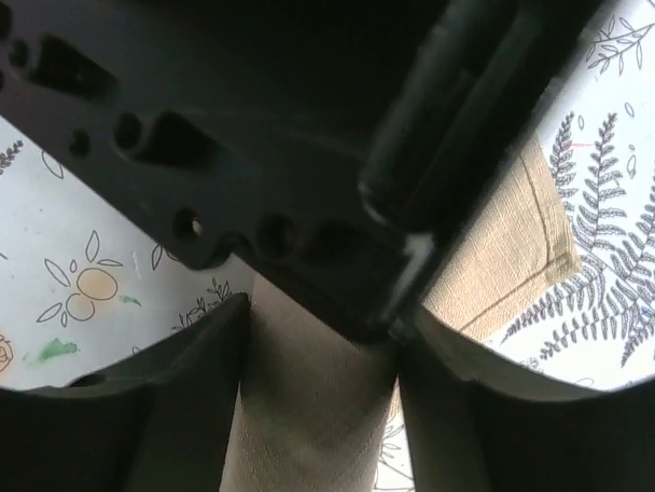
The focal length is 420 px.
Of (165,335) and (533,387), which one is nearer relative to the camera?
(533,387)

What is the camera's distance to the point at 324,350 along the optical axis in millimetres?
119

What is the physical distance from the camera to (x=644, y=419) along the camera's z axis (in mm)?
34

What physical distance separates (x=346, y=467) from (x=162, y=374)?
78 millimetres

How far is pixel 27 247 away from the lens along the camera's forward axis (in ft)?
0.44

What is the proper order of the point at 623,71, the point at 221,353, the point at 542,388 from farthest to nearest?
the point at 623,71, the point at 221,353, the point at 542,388

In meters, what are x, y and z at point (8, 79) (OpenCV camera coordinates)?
(-0.041, -0.022, 0.054)

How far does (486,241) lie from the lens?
6.62 inches

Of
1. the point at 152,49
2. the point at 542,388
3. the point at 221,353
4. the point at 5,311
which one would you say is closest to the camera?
the point at 152,49

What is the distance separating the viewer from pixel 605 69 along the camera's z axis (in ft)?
0.54

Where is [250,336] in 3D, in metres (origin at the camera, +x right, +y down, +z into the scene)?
(-0.024, 0.028, 0.130)

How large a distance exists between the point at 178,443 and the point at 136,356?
24mm

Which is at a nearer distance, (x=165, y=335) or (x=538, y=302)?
(x=165, y=335)

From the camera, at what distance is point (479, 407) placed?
60 millimetres

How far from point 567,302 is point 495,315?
1.39 inches

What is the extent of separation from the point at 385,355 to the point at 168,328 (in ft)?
0.25

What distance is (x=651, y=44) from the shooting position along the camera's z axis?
0.548 feet

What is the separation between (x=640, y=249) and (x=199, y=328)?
189 millimetres

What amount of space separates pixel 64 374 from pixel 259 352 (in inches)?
2.98

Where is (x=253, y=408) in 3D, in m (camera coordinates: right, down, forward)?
(-0.022, 0.048, 0.125)

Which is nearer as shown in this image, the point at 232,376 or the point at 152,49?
the point at 152,49

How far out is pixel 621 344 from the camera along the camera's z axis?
7.66 inches

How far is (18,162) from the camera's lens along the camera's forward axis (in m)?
0.13
